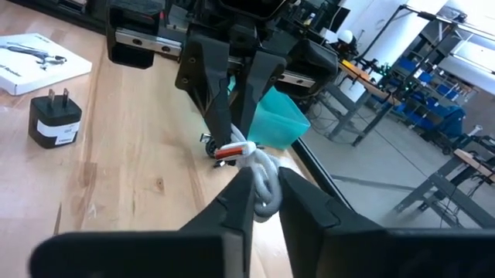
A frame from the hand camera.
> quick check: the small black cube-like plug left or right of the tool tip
Left, that's it.
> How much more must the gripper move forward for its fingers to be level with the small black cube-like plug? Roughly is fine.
0.12 meters.
